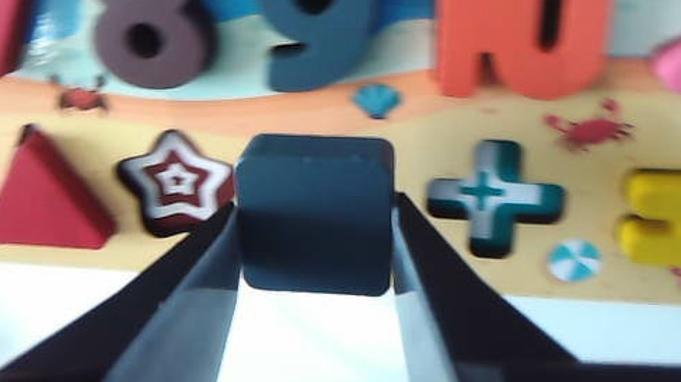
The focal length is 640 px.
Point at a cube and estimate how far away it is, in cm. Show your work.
Location: (313, 189)
Edge pixels: (311, 292), (316, 136)
Size in the image = √((316 - 311)² + (292 - 136)²) = 156 px
True size ≈ 3.2 cm
Distance = focal length · true size / size in the image = 640 · 3.2 / 156 = 13.1 cm
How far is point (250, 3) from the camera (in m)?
0.146
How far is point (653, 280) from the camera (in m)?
0.167
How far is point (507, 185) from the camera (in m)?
0.162
